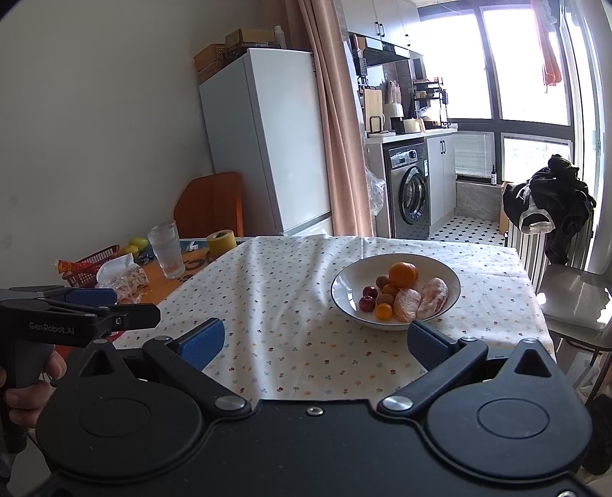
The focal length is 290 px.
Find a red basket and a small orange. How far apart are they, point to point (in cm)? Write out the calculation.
Red basket: at (83, 278), depth: about 64.3 cm
Small orange: at (402, 273), depth: about 43.3 cm
Offset across the image: about 82.7 cm
Depth offset = 64.3 - 43.3 = 21.0 cm
Total distance = sqrt(offset across the image^2 + depth offset^2) = sqrt(82.7^2 + 21.0^2) = 85.3 cm
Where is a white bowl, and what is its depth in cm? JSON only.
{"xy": [362, 273], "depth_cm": 50.2}
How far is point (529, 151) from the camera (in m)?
1.984
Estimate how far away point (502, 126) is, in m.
2.058
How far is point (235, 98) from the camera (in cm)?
113.8
